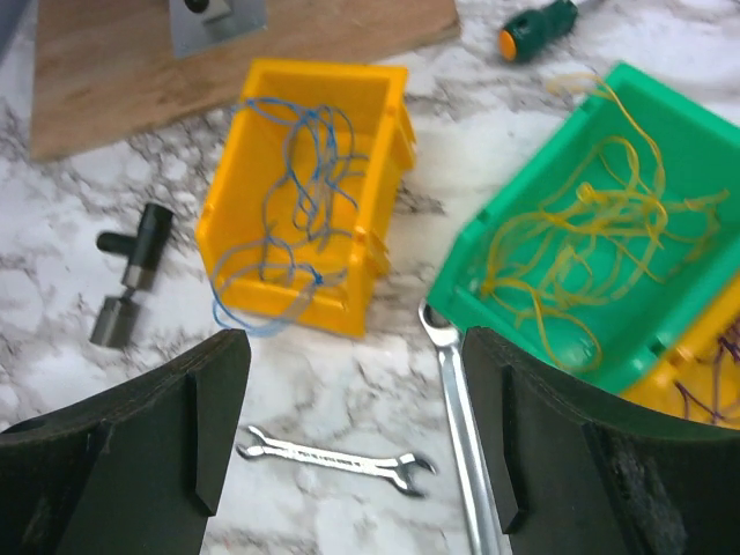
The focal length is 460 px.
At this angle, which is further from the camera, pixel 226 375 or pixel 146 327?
pixel 146 327

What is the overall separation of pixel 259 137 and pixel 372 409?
8.61 inches

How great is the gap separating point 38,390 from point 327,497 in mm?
285

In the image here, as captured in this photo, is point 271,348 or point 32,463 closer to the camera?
point 32,463

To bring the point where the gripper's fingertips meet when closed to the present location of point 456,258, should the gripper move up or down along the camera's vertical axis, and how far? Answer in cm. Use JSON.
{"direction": "up", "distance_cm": 3.3}

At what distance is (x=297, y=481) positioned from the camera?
0.330 meters

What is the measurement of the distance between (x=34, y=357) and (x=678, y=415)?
1.686 ft

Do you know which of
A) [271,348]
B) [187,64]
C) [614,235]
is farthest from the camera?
[187,64]

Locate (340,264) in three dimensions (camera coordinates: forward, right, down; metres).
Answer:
(0.360, -0.026, -0.012)

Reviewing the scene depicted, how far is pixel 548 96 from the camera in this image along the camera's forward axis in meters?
0.355

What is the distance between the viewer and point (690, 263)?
283 millimetres

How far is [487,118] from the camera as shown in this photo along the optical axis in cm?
36.3

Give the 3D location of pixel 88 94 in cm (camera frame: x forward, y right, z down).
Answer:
(45.7, -29.0, -18.9)

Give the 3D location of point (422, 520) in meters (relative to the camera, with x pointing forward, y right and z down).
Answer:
(0.305, 0.033, 0.163)

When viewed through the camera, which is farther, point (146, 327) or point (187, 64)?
point (187, 64)

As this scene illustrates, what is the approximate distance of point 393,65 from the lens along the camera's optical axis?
0.395 meters

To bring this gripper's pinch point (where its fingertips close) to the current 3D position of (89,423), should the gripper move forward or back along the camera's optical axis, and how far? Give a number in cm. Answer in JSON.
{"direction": "back", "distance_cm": 7.5}

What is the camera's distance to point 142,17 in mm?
463

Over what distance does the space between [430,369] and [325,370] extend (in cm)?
8.0

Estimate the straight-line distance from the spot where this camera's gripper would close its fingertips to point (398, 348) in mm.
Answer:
191

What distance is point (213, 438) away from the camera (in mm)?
115

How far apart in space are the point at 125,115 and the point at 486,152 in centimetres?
34.7

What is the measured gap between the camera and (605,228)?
0.304 m

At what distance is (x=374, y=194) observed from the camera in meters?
0.284

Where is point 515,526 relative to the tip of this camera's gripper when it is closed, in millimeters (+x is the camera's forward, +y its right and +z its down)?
(-48, 38, 36)

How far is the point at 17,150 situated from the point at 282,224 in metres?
0.333

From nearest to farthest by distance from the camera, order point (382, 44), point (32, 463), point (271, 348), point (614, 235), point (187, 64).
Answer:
point (32, 463) < point (614, 235) < point (271, 348) < point (382, 44) < point (187, 64)
